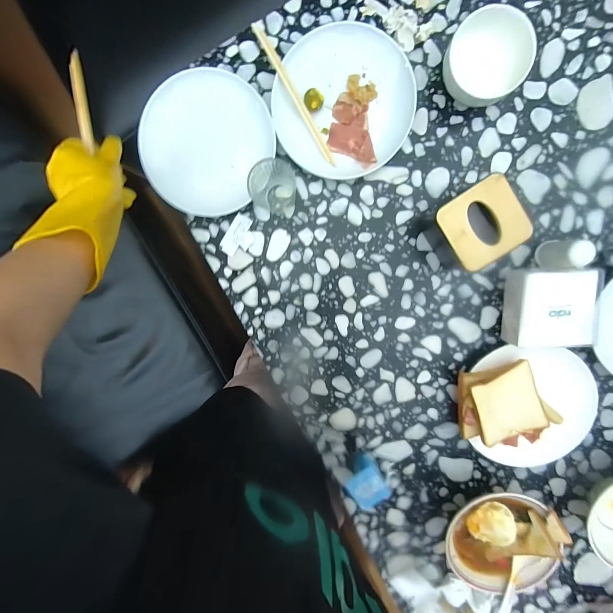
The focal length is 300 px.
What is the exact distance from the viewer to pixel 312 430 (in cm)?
56.3

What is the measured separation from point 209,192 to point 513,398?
2.014 feet

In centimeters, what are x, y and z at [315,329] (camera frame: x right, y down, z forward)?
(1.6, 4.1, 54.2)

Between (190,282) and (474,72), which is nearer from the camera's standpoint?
(474,72)

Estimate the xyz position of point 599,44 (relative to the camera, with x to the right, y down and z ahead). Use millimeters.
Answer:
(447, -401, 453)

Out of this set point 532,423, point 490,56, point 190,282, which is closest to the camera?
point 490,56

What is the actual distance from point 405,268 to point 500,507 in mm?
449

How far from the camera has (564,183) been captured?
0.487 meters

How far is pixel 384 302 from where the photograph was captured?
53.1 cm

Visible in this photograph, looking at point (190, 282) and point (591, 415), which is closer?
point (591, 415)

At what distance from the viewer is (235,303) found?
0.543 meters

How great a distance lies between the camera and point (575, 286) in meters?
0.451

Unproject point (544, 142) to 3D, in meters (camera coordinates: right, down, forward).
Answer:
(0.384, -0.265, 0.478)

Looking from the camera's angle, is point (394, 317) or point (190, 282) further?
point (190, 282)

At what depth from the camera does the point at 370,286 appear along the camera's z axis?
1.735 feet

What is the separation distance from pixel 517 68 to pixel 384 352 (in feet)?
1.535

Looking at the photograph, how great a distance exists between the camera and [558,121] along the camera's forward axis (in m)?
0.473

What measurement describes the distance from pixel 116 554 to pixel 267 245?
1.414 ft

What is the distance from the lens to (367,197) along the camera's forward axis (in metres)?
0.504

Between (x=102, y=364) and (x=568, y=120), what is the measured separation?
109.6 cm

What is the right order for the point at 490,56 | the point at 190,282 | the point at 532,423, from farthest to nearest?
the point at 190,282
the point at 532,423
the point at 490,56

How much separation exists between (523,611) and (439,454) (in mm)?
383

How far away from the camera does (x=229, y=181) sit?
508mm
